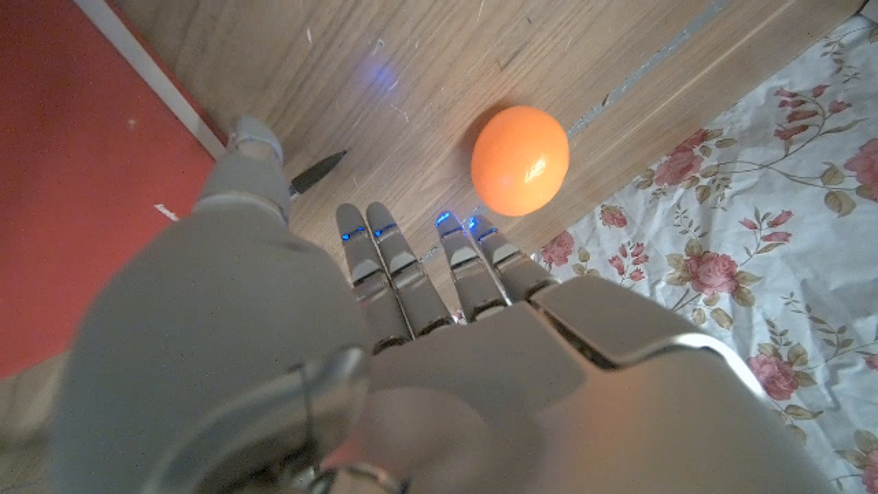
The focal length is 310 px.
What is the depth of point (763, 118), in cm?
43.4
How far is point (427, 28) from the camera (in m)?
0.171
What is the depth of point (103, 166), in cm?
11.8
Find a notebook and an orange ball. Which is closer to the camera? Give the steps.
Notebook: pixel (84, 179), depth ≈ 11.8 cm
Orange ball: pixel (520, 162), depth ≈ 21.5 cm
Compare the depths: 11.8 < 21.5
Answer: notebook
